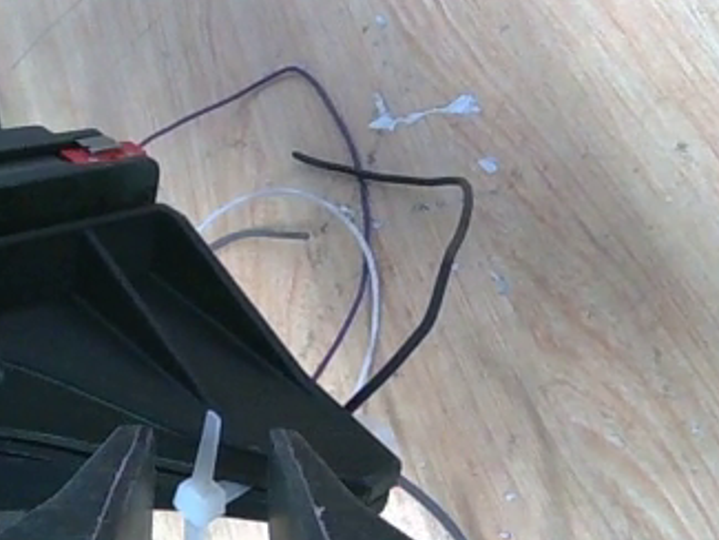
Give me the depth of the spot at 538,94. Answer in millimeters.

It's roughly 285 mm from the lens.

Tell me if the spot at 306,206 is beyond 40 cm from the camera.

No.

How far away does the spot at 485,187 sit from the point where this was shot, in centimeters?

Roughly 28.5 cm.

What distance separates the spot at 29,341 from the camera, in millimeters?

Its depth is about 157 mm.

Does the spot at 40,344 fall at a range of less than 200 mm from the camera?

Yes.

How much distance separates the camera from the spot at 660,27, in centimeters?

Roughly 27.1 cm from the viewpoint.

